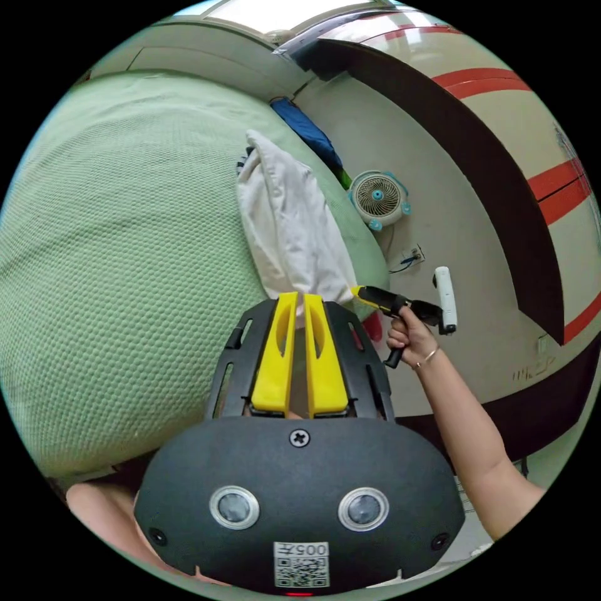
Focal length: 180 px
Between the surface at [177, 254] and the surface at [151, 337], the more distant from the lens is the surface at [177, 254].
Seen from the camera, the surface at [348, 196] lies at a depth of 33.3 inches.
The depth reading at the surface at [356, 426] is 2.0 inches.
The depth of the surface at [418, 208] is 31.9 inches.
